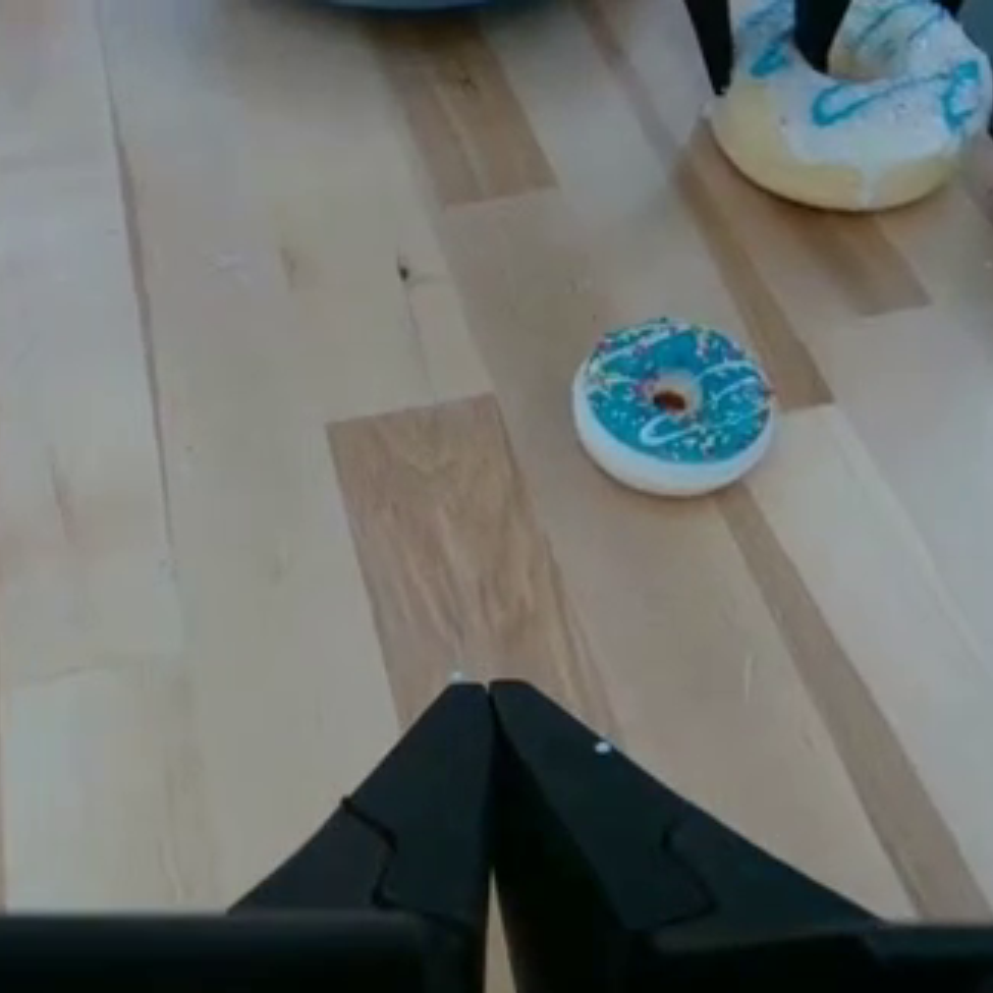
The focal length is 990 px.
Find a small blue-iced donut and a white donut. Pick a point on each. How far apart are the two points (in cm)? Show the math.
Small blue-iced donut: at (673, 386), depth ≈ 24.5 cm
White donut: at (847, 142), depth ≈ 27.6 cm
Difference across the image ≈ 9.4 cm
Depth difference = 27.6 − 24.5 = 3.1 cm
Distance = √(difference across the image² + depth difference²) = √(9.4² + 3.1²) = 9.9 cm
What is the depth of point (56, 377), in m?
0.272
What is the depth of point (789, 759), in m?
0.213
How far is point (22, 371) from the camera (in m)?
0.273
